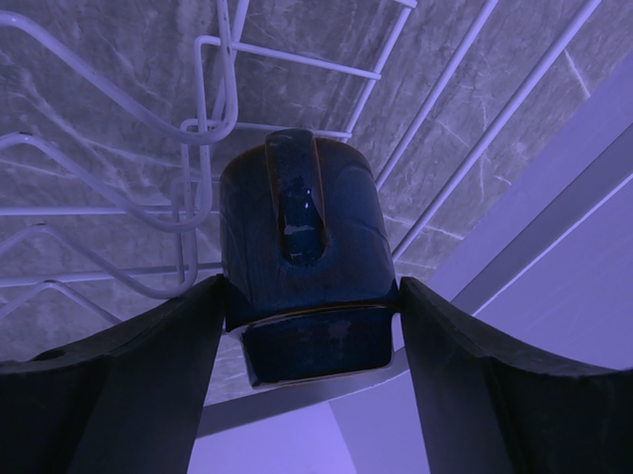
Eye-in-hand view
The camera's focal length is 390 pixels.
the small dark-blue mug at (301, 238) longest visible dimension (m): 0.078
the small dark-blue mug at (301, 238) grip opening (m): 0.055
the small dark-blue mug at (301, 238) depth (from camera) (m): 0.117
